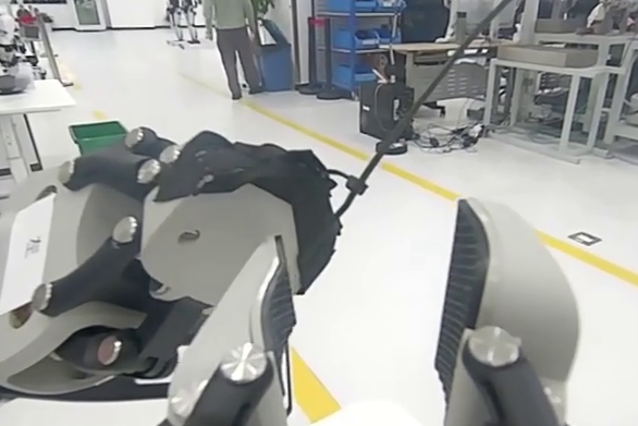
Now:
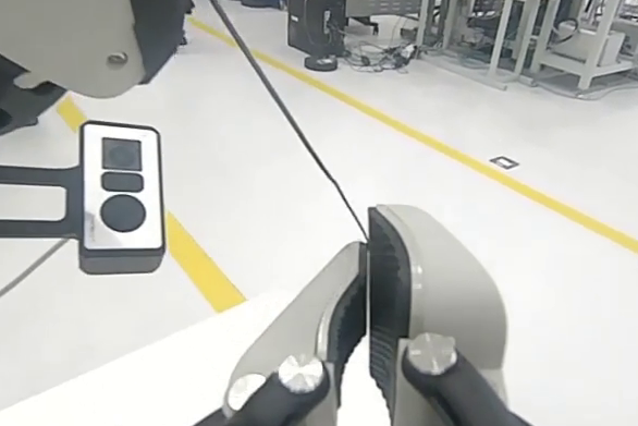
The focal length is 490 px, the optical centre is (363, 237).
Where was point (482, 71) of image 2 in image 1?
[553, 146]
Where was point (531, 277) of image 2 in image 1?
[625, 363]
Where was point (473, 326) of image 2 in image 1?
moved
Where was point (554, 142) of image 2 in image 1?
[637, 214]
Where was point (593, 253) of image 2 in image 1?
out of view
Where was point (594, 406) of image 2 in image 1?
out of view
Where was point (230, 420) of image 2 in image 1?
on the gripper
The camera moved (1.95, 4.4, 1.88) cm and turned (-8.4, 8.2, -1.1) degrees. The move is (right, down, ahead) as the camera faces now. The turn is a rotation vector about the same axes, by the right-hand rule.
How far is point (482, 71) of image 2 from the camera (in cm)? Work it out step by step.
Match in image 1: (553, 146)
Lens distortion: small
Without the rotation = (553, 146) rotated by (8.4, -8.2, 1.1) degrees = (484, 78)
Disparity in y = 78 − 71 = 7 px, too small to triangulate
Depth by eye ≈ 375.6 cm
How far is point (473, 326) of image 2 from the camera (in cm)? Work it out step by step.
Match in image 1: it moved, so can't triangulate
Depth by eye ≈ 9.6 cm
